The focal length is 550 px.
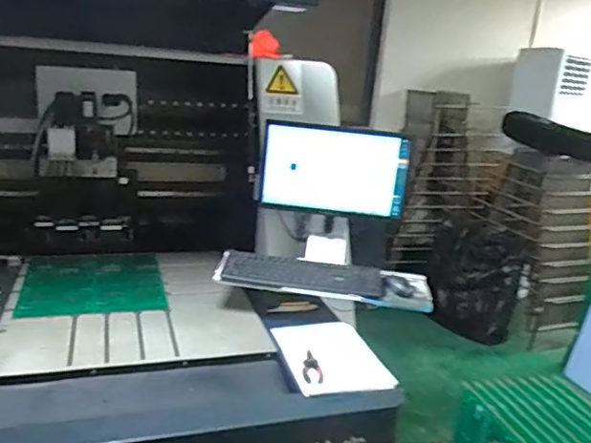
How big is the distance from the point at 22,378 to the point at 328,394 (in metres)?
0.66

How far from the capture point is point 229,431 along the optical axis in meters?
1.11

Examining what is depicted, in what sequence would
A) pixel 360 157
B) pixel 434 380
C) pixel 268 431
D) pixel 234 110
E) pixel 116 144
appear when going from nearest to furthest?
pixel 268 431, pixel 360 157, pixel 116 144, pixel 234 110, pixel 434 380

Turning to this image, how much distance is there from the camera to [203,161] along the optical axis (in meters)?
2.21

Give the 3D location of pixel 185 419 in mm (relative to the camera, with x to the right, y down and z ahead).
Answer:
(-229, 411, 1147)

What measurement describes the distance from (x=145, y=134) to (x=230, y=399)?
1.21m

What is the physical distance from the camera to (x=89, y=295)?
1.64 m

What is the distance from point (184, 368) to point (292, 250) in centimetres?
71.8

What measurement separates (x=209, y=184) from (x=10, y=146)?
30.77 inches

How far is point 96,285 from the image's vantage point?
5.639ft

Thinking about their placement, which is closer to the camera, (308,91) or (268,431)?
(268,431)

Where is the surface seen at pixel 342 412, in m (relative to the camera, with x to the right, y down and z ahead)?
(0.100, 0.405, 1.170)

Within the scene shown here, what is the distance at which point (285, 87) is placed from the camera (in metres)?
1.99

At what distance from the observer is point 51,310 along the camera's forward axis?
1476 mm

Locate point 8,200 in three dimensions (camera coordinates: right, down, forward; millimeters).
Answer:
(-1002, -75, 1933)

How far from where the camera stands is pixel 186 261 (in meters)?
2.01

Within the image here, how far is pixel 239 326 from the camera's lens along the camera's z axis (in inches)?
59.58

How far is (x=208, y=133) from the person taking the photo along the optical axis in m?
2.22

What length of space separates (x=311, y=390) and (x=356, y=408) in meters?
0.11

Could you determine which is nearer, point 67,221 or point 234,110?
point 67,221

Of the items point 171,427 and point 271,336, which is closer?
point 171,427

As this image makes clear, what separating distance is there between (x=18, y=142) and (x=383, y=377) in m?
1.74

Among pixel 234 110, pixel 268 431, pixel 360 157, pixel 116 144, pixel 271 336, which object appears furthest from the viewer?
pixel 234 110
